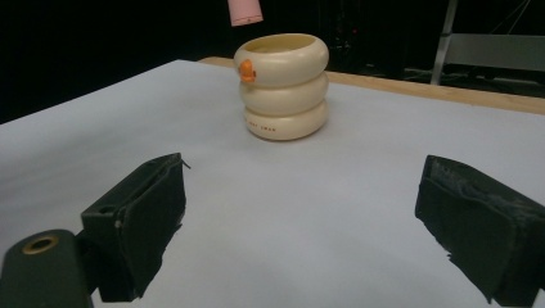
does the cup at (x=283, y=87) exceed 700 millimeters in distance from the camera
Answer yes or no. no
how far away is the point at (x=336, y=64) from the camera in this shot
Tell me briefly. Around 1791 millimeters.
Please give distance of the cup at (x=283, y=87) from the point at (x=346, y=248). Answer in a sentence. They're about 164 millimeters apart.
Judging by depth only, is the point at (x=264, y=46) nearer to the viewer than the point at (x=513, y=19)? Answer yes or no. yes
What's the distance from my viewpoint to the point at (x=241, y=231)? Tell me briefly. Approximately 220 millimeters.
Could you check if the point at (x=346, y=248) is closer to the camera than 100 millimeters? Answer yes or no. no
